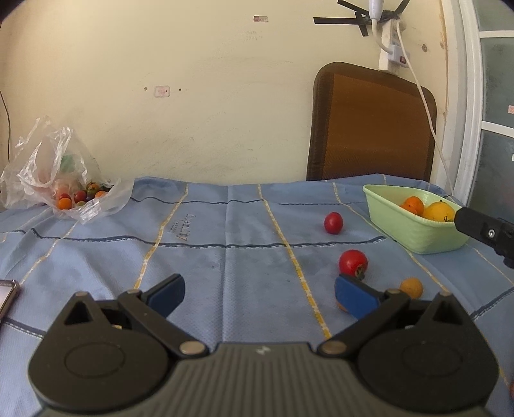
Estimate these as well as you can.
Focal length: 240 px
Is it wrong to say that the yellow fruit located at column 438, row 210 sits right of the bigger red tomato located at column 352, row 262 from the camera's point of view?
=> no
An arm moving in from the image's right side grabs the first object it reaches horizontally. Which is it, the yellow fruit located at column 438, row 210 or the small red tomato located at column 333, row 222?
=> the yellow fruit
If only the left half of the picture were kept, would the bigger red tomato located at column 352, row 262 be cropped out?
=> yes
